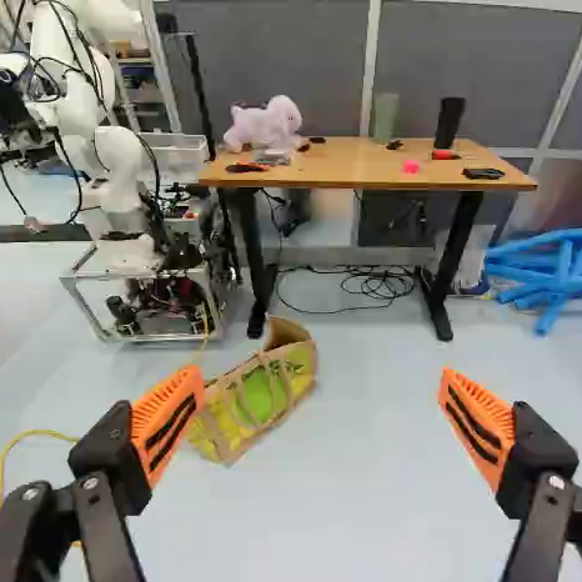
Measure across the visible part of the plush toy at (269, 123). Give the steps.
Actual span ~ 25.4 cm
Edges: (234, 123), (300, 124)
Span in the image = sqrt((300 - 234)**2 + (124 - 123)**2) = 66 px
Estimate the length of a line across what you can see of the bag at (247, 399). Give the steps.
Actual span ~ 49.9 cm
Edges: (199, 450), (309, 334)
Span in the image = sqrt((309 - 199)**2 + (450 - 334)**2) = 160 px
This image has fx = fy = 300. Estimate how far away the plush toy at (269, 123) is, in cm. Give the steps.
Depth = focal length * actual span / span in the image = 300 * 25.4 / 66 = 115.5 cm
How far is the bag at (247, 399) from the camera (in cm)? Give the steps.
Depth = focal length * actual span / span in the image = 300 * 49.9 / 160 = 93.6 cm
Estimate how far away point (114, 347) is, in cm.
133.4
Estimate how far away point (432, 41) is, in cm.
125.1
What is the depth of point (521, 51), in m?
1.282
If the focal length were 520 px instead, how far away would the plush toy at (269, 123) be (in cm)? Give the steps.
Depth = focal length * actual span / span in the image = 520 * 25.4 / 66 = 200.1 cm
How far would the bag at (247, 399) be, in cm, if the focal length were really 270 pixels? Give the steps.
Depth = focal length * actual span / span in the image = 270 * 49.9 / 160 = 84.2 cm
